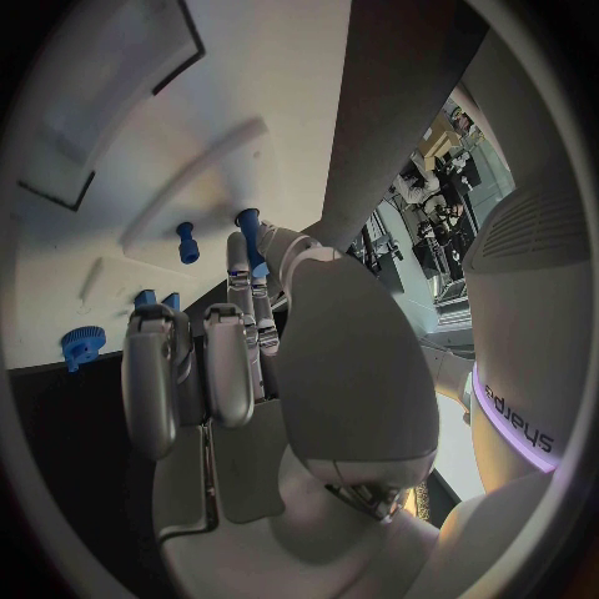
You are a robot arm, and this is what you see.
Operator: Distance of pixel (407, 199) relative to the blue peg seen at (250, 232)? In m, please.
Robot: Around 2.781 meters
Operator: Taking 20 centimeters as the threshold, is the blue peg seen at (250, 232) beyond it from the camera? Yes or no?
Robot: No
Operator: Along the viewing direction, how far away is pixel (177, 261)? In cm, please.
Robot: Around 12.7 centimeters
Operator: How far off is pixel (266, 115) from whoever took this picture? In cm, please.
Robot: Around 7.0 centimeters
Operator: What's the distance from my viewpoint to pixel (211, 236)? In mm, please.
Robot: Around 129 millimeters
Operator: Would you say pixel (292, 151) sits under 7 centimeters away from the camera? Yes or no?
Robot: No
